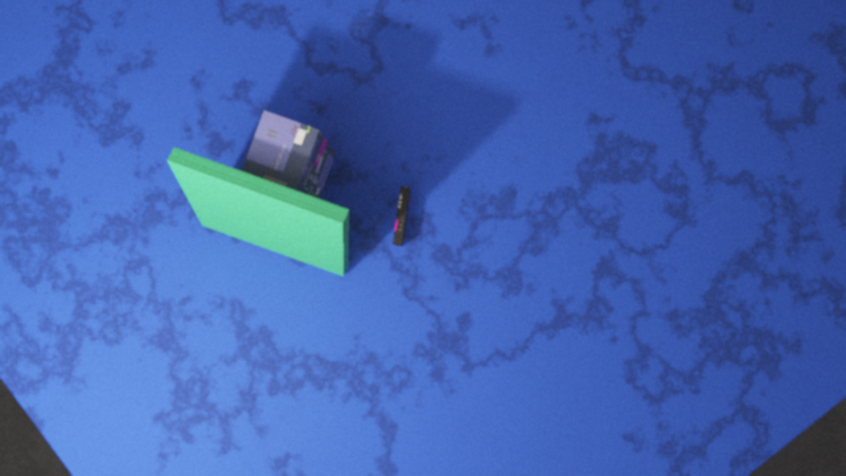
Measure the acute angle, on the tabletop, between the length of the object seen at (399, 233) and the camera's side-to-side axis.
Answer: approx. 82°
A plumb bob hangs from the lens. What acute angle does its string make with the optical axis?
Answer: approx. 3°
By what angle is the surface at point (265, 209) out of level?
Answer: approx. 72°
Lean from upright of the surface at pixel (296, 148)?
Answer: approx. 90°
